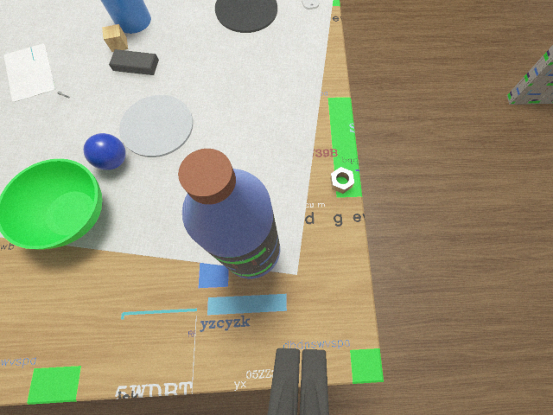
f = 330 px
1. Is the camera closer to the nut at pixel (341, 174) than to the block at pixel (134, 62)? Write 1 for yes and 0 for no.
1
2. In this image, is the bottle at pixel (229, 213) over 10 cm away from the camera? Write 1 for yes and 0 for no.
1
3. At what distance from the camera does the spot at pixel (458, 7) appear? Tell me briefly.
The distance from the camera to the spot at pixel (458, 7) is 137.8 cm.
